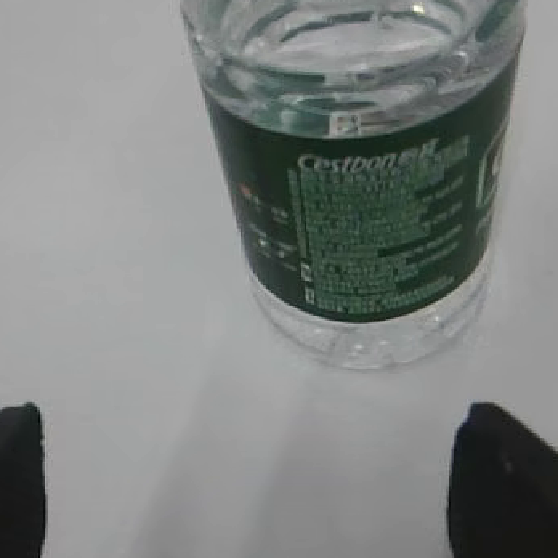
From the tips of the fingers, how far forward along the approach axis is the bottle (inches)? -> 1.1 inches
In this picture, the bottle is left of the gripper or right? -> right
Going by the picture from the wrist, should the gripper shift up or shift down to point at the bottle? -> up
